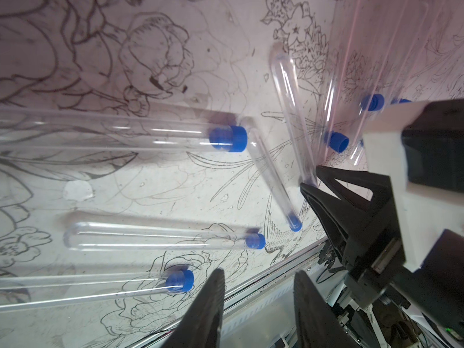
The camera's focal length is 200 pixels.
Compared with the jaws, is the blue stopper at (180, 279) on the left or the right?

Pretty sure it's left.

In the image from the wrist camera, what shift lines the gripper up on the bare tube at (87, 236)? (Unit: centimetres)

Slide 9.7 centimeters to the left and 0.8 centimeters up.

How far does the hand need to go straight ahead to be even with the bare tube at (87, 236)? (Unit: centimetres)

Around 2.0 centimeters forward.

